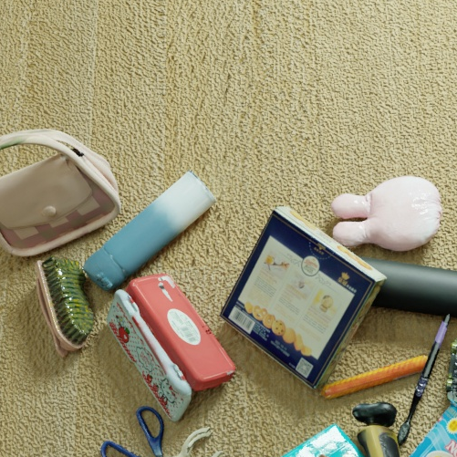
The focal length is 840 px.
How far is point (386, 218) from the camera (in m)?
1.181
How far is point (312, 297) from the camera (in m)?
1.121
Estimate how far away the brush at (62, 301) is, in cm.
124.0
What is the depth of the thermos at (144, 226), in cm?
125.6
